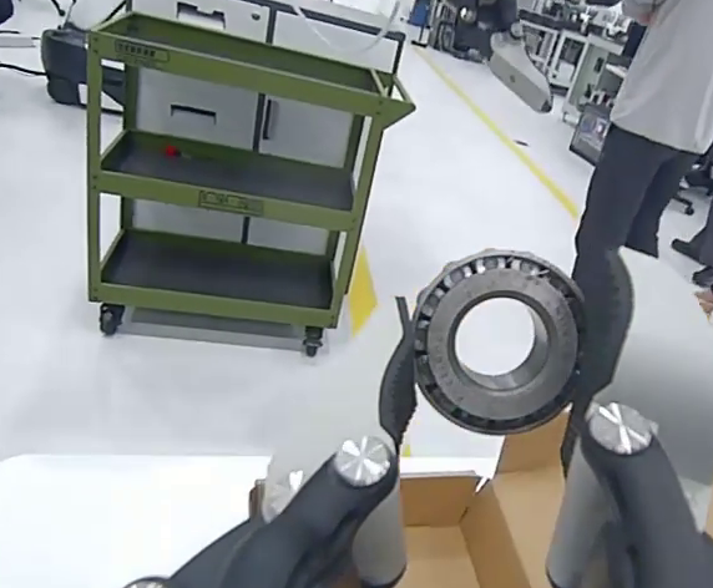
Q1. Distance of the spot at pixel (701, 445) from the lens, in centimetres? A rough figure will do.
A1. 8 cm.

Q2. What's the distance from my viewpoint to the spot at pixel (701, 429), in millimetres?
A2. 80 mm.

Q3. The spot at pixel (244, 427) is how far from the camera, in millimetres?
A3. 1494 mm.

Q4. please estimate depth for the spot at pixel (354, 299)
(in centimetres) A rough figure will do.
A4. 205 cm.

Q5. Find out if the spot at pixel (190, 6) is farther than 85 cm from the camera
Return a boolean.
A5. True

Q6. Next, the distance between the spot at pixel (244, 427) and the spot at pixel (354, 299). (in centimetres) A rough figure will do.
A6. 68 cm.

